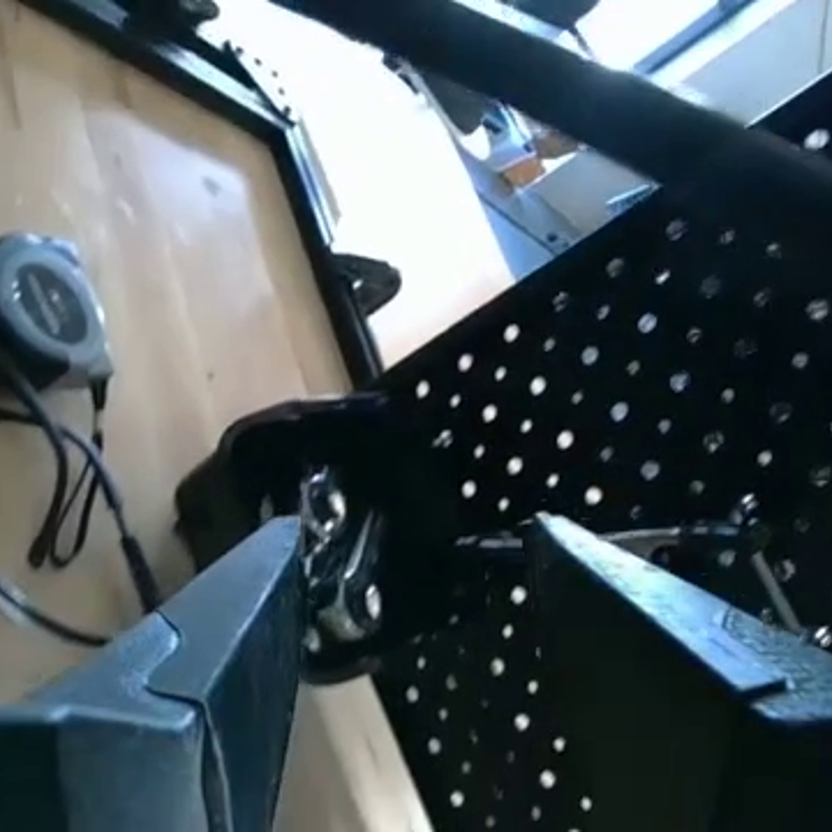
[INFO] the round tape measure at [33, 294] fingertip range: 9.6 in
